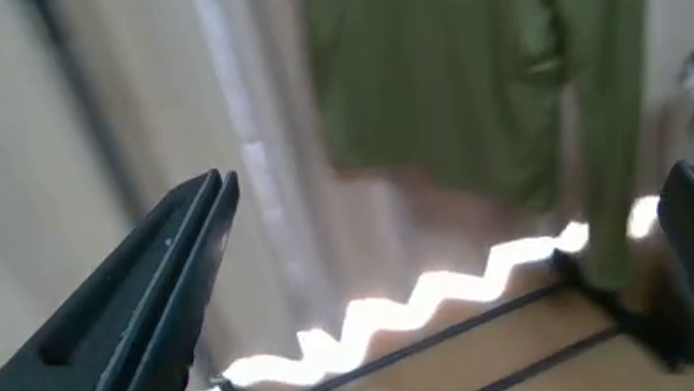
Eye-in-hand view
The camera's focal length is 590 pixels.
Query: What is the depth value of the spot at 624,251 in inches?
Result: Roughly 30.1 in.
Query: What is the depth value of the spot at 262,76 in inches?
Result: Roughly 34.1 in.
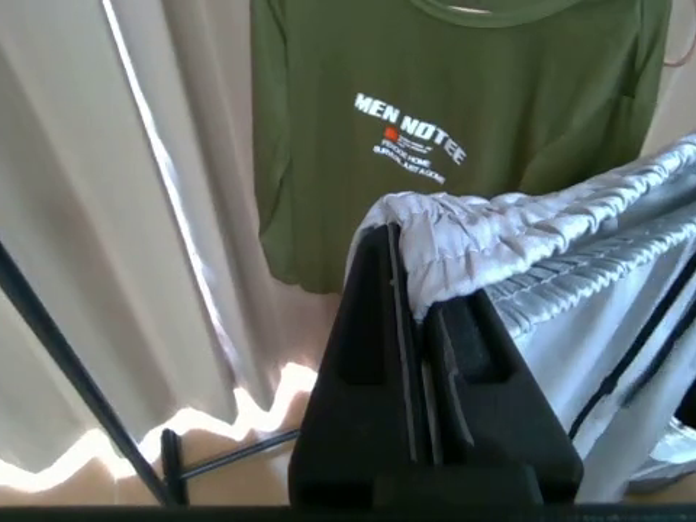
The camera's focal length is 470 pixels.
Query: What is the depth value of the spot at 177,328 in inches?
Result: Roughly 34.5 in.
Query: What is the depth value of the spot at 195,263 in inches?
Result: Roughly 30.8 in.
